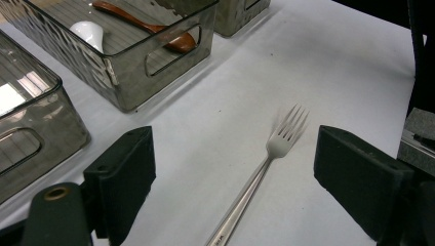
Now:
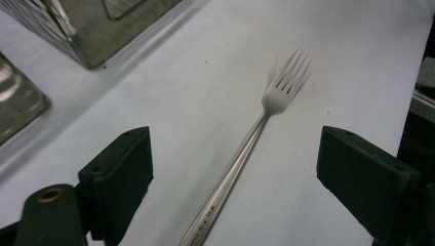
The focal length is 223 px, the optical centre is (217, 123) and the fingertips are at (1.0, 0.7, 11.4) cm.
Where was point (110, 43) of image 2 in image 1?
[143, 92]
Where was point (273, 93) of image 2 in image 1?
[275, 140]
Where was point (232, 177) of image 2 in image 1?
[239, 210]
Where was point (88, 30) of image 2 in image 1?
[129, 82]
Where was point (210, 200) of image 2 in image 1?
[219, 230]
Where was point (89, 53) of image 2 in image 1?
[127, 100]
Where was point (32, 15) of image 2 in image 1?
[89, 71]
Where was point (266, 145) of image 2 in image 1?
[269, 184]
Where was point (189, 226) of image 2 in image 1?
out of view
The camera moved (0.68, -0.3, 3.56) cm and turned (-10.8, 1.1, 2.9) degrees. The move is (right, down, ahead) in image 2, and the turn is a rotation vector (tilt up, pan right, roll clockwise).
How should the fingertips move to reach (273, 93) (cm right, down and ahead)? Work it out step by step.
Match in image 1: (275, 140)
Lens distortion: small
Corrected for the turn = (275, 140) rotated by (10.8, -1.1, -2.9) degrees = (270, 95)
Disparity in x = 270 - 273 = -3 px, too small to triangulate
Depth by eye ≈ 20.8 cm
Right of the camera = (x - centre x) · depth / focal length = (273 - 217) · 20.8 / 223 = 5.2 cm
Down from the camera = (y - centre y) · depth / focal length = (93 - 123) · 20.8 / 223 = -2.8 cm
From the fingertips = (right, down, depth) - fingertips = (5.2, -2.8, 20.8) - (1.0, 0.7, 11.4) = (4.2, -3.5, 9.4) cm
Between the fingers? no
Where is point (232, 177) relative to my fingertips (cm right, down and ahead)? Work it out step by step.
Match in image 1: (239, 210)
Lens distortion: small, but the parallax is too slight for a reliable depth
Depth by eye ≈ 17.1 cm
Right of the camera = (x - centre x) · depth / focal length = (232 - 217) · 17.1 / 223 = 1.2 cm
Down from the camera = (y - centre y) · depth / focal length = (177 - 123) · 17.1 / 223 = 4.1 cm
From the fingertips = (right, down, depth) - fingertips = (1.2, 4.1, 17.1) - (1.0, 0.7, 11.4) = (0.2, 3.4, 5.7) cm
Between the fingers? no
